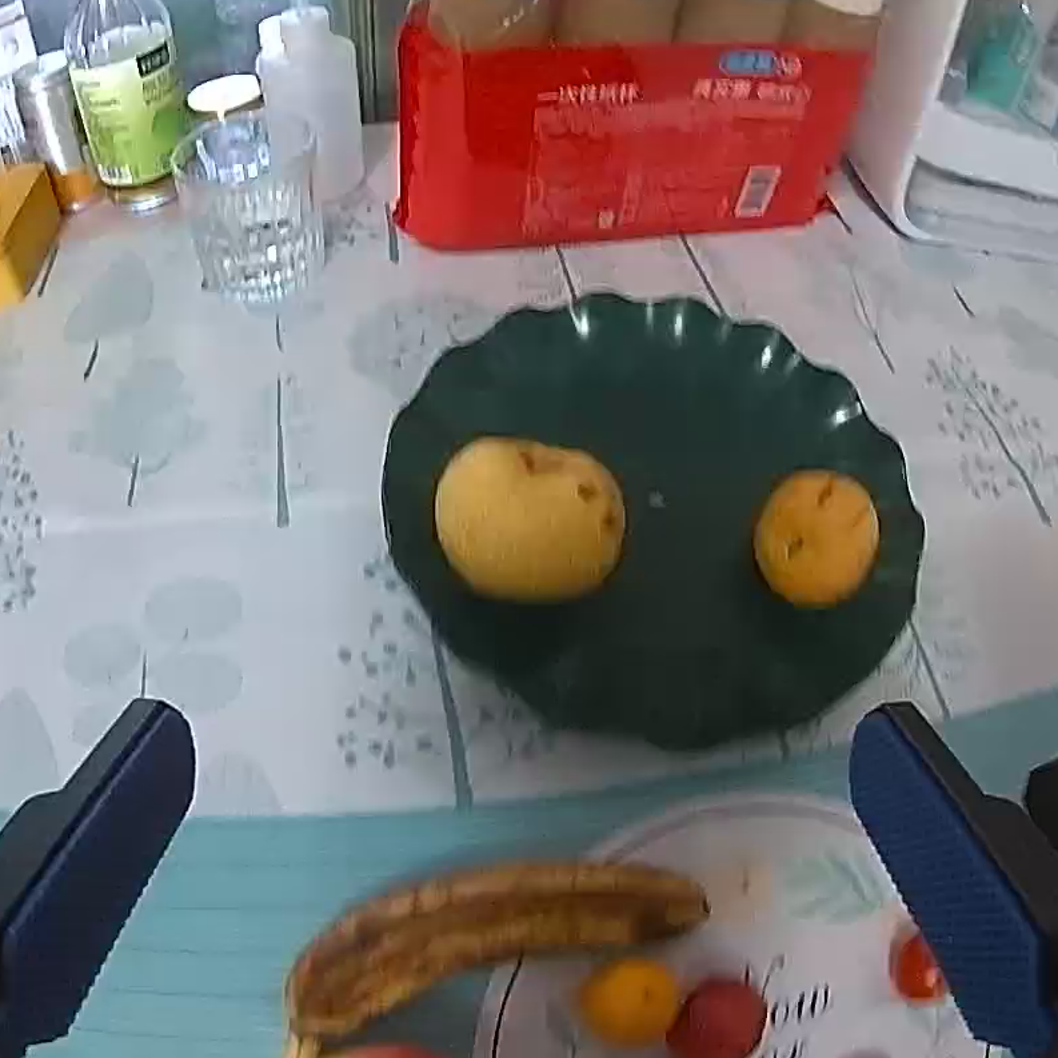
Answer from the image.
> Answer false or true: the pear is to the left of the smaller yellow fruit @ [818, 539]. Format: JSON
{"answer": "true"}
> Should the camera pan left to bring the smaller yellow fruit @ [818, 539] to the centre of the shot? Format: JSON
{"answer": "no"}
